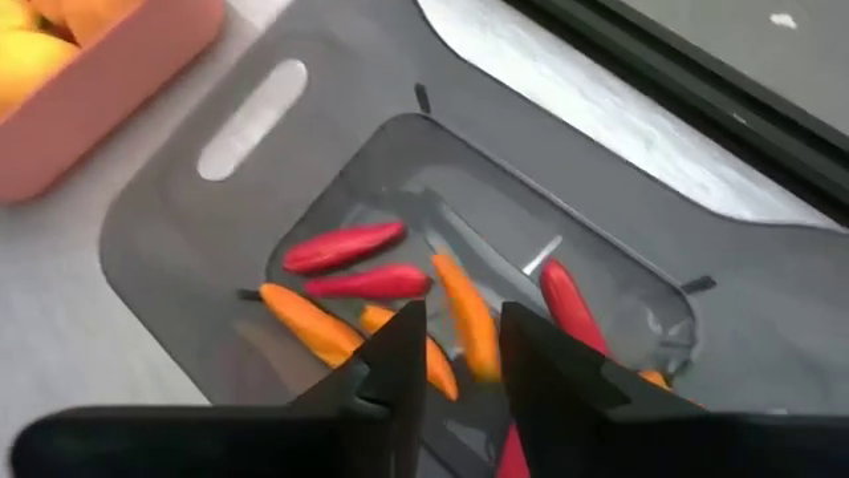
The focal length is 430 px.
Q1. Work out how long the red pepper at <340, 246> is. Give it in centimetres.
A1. 6.1

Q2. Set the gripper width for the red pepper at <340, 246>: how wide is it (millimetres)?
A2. 16

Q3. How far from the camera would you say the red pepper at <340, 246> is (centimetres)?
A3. 19.9

